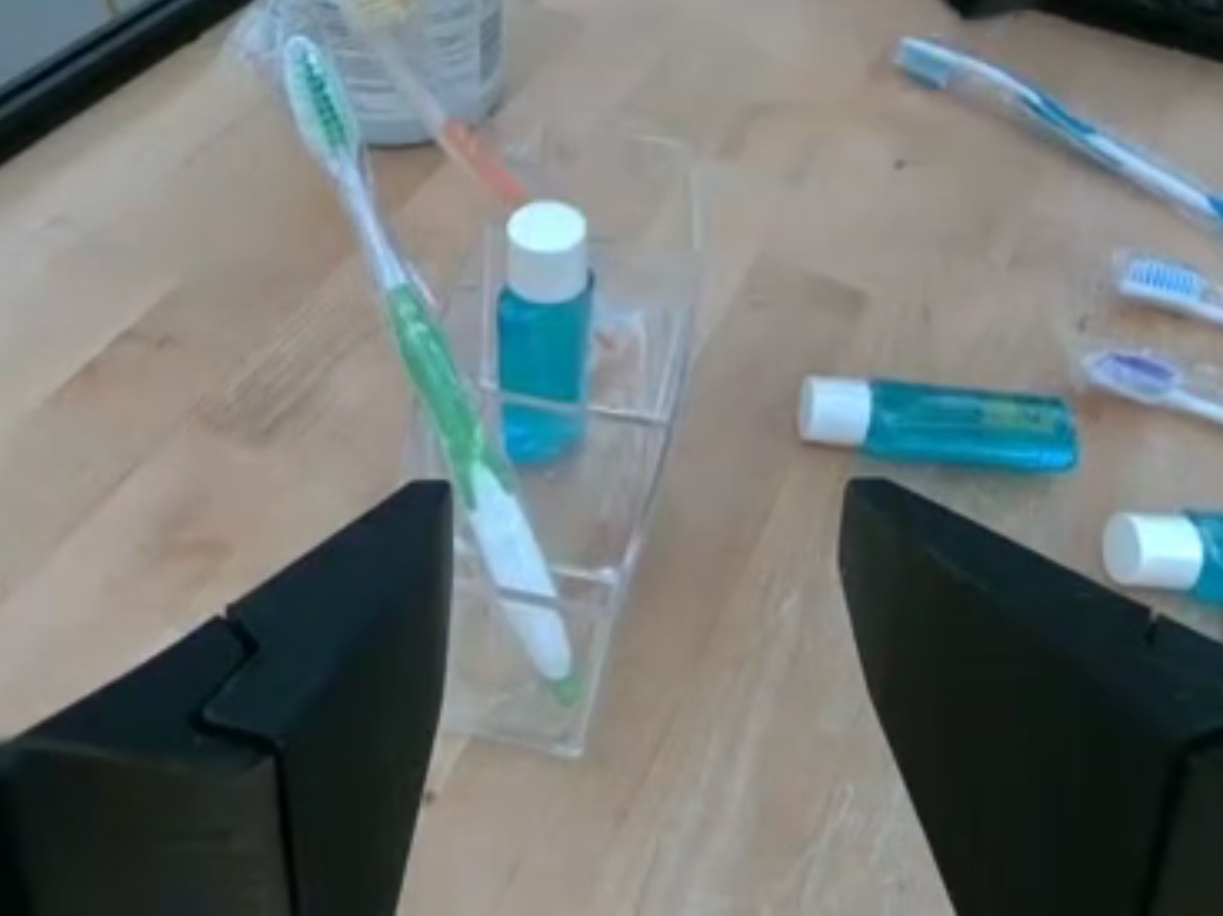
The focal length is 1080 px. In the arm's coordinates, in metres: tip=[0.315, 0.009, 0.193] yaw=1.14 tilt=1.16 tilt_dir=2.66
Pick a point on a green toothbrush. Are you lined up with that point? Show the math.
Green toothbrush: pixel (514, 561)
Where the gripper would land if lowered straight down: below the picture
Error right in the picture ≈ -0.002 m
Error up in the picture ≈ 0.094 m
Picture right, in the arm's axes = (cos(yaw), sin(yaw)) = (cos(1.14), sin(1.14)) = (0.418, 0.909)
Picture up, in the arm's axes = (-sin(yaw), cos(yaw)) = (-0.909, 0.418)
Move = error right * picture right + error up * picture up = -0.002 * (0.418, 0.909) + 0.094 * (-0.909, 0.418) = (-0.086, 0.037) m
Target = tip + move = (0.315, 0.009) + (-0.086, 0.037) = (0.229, 0.046) m
Length of the move = sqrt((-0.086)^2 + 0.037^2) = 0.094 m
Lined up (within 0.02 m)? 0.094 >= 0.02, so no
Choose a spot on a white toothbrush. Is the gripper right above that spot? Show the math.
White toothbrush: pixel (1168, 284)
Where the gripper would land if lowered straight down: below the picture
Error right in the picture ≈ 0.261 m
Error up in the picture ≈ 0.259 m
Picture right, in the arm's axes = (cos(yaw), sin(yaw)) = (cos(1.14), sin(1.14)) = (0.418, 0.909)
Picture up, in the arm's axes = (-sin(yaw), cos(yaw)) = (-0.909, 0.418)
Move = error right * picture right + error up * picture up = 0.261 * (0.418, 0.909) + 0.259 * (-0.909, 0.418) = (-0.126, 0.346) m
Target = tip + move = (0.315, 0.009) + (-0.126, 0.346) = (0.189, 0.355) m
Length of the move = sqrt((-0.126)^2 + 0.346^2) = 0.368 m
Lined up (within 0.02 m)? 0.368 >= 0.02, so no
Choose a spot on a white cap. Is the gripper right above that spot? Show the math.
White cap: pixel (1151, 544)
Where the gripper would land if lowered straight down: below the picture
Error right in the picture ≈ 0.197 m
Error up in the picture ≈ 0.129 m
Picture right, in the arm's axes = (cos(yaw), sin(yaw)) = (cos(1.14), sin(1.14)) = (0.418, 0.909)
Picture up, in the arm's axes = (-sin(yaw), cos(yaw)) = (-0.909, 0.418)
Move = error right * picture right + error up * picture up = 0.197 * (0.418, 0.909) + 0.129 * (-0.909, 0.418) = (-0.035, 0.233) m
Target = tip + move = (0.315, 0.009) + (-0.035, 0.233) = (0.280, 0.242) m
Length of the move = sqrt((-0.035)^2 + 0.233^2) = 0.236 m
Lined up (within 0.02 m)? 0.236 >= 0.02, so no
